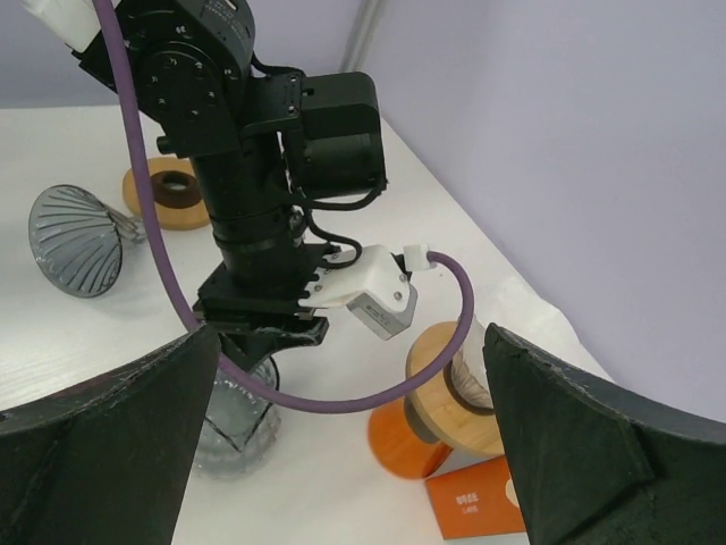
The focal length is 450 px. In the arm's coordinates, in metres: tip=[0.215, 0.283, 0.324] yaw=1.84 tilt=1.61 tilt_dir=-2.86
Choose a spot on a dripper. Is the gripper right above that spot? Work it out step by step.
Dripper: pixel (77, 241)
Where the gripper would land: (219, 538)
Error right in the image ~ -0.201 m
Error up in the image ~ 0.248 m
Image right, in the arm's axes = (cos(yaw), sin(yaw)) = (cos(1.84), sin(1.84)) = (-0.266, 0.964)
Image up, in the arm's axes = (-sin(yaw), cos(yaw)) = (-0.964, -0.266)
Move = error right * image right + error up * image up = -0.201 * (-0.266, 0.964) + 0.248 * (-0.964, -0.266) = (-0.186, -0.260) m
New position = tip + move = (0.215, 0.283) + (-0.186, -0.260) = (0.029, 0.023) m
Distance to move = sqrt((-0.186)**2 + (-0.260)**2) = 0.320 m
Lined up (within 0.02 m)? 0.320 >= 0.02, so no
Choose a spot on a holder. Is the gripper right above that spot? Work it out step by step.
Holder: pixel (437, 393)
Where the gripper would land: (219, 538)
Error right in the image ~ 0.133 m
Error up in the image ~ 0.085 m
Image right, in the arm's axes = (cos(yaw), sin(yaw)) = (cos(1.84), sin(1.84)) = (-0.266, 0.964)
Image up, in the arm's axes = (-sin(yaw), cos(yaw)) = (-0.964, -0.266)
Move = error right * image right + error up * image up = 0.133 * (-0.266, 0.964) + 0.085 * (-0.964, -0.266) = (-0.117, 0.106) m
New position = tip + move = (0.215, 0.283) + (-0.117, 0.106) = (0.098, 0.389) m
Distance to move = sqrt((-0.117)**2 + 0.106**2) = 0.158 m
Lined up (within 0.02 m)? 0.158 >= 0.02, so no
